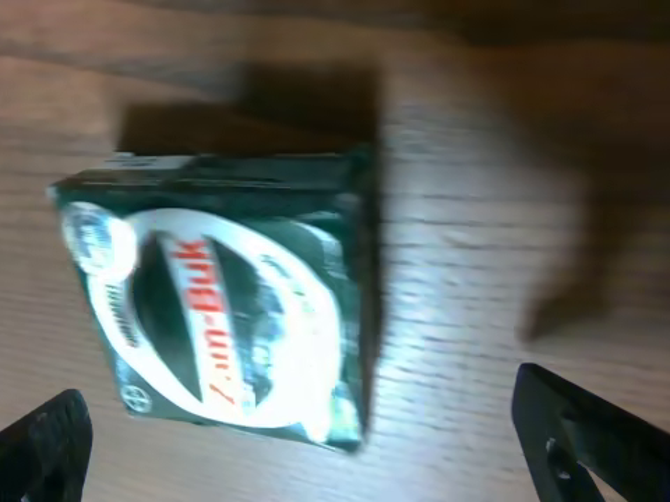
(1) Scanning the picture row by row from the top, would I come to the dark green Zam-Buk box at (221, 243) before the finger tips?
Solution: yes
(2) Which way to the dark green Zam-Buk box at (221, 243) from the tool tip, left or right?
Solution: left
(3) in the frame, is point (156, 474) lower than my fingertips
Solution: yes
